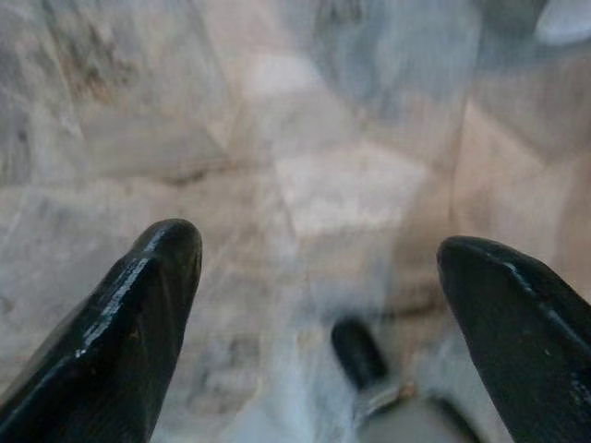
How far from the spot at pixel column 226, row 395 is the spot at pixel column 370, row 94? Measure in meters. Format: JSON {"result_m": 0.610}
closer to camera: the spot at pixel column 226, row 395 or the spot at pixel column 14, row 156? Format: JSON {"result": "spot at pixel column 226, row 395"}
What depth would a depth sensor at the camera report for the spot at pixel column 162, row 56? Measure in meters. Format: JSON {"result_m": 0.768}
